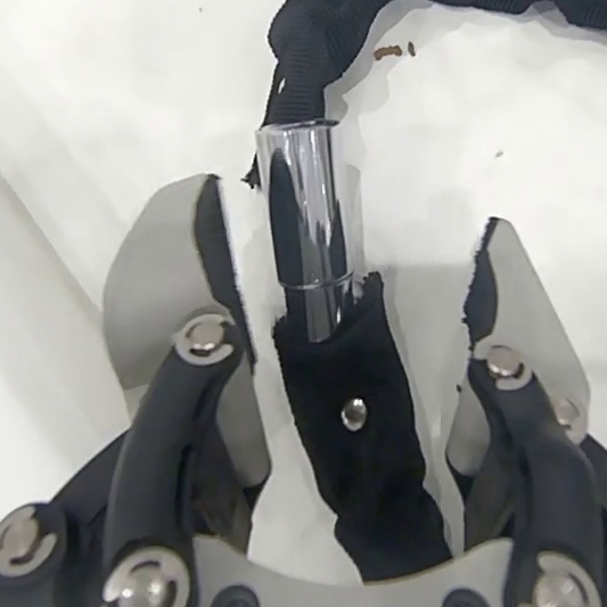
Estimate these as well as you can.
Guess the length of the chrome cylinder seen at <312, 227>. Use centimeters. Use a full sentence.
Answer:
The span of the chrome cylinder seen at <312, 227> along its longest direction is 4.7 centimeters.
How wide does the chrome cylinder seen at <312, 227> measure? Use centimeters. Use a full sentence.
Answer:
A gripper closing on the chrome cylinder seen at <312, 227> needs an opening of about 1.9 centimeters.
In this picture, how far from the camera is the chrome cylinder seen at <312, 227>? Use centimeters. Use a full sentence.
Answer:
The distance from the camera to the chrome cylinder seen at <312, 227> is 11.8 centimeters.
